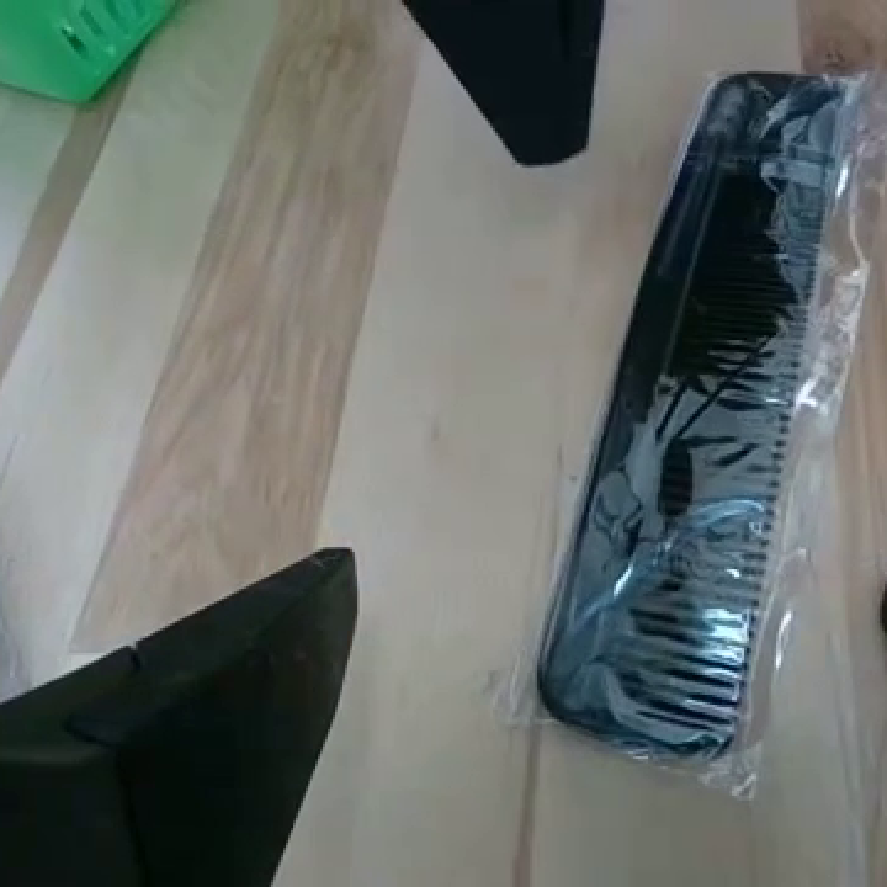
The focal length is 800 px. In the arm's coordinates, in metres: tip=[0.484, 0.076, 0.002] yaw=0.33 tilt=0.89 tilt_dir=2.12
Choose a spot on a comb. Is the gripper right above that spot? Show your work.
Comb: pixel (710, 405)
Going straight down, the gripper lands at: (641, 609)
Offset right in the picture: about 0.014 m
Offset up in the picture: about 0.032 m
Picture right, in the arm's axes = (cos(yaw), sin(yaw)) = (cos(0.33), sin(0.33)) = (0.946, 0.324)
Picture up, in the arm's axes = (-sin(yaw), cos(yaw)) = (-0.324, 0.946)
Move = offset right * picture right + offset up * picture up = 0.014 * (0.946, 0.324) + 0.032 * (-0.324, 0.946) = (0.003, 0.035) m
Target = tip + move = (0.484, 0.076) + (0.003, 0.035) = (0.487, 0.111) m
Length of the move = sqrt(0.003^2 + 0.035^2) = 0.035 m
Lined up (within 0.02 m)? 0.035 >= 0.02, so no
